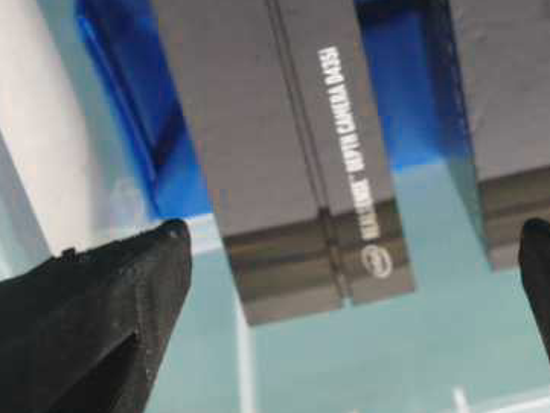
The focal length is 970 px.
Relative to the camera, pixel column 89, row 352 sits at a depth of 12.3cm.
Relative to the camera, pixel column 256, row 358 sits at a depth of 30.4cm.
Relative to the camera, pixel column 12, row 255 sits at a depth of 24.3cm.
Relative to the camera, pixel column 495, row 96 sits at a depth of 27.5cm.
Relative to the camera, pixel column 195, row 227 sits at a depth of 39.1cm.
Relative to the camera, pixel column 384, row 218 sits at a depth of 28.9cm.
